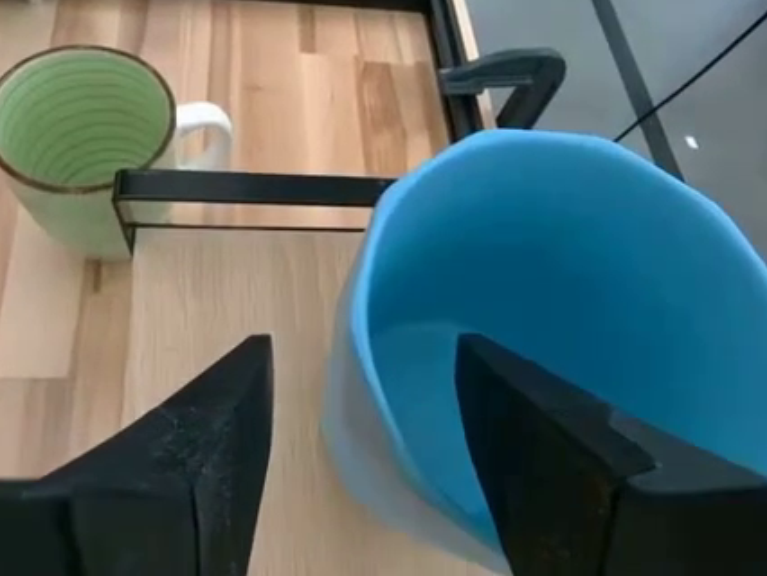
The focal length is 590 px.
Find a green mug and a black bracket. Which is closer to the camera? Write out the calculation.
Green mug: at (87, 119), depth ≈ 30.8 cm
Black bracket: at (526, 71), depth ≈ 44.0 cm
Depths: 30.8 < 44.0
Closer to the camera: green mug
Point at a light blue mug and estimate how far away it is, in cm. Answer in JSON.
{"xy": [546, 245], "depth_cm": 15.6}
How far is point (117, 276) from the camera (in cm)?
35.5
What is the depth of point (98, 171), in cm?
32.4
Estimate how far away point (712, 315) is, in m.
0.126
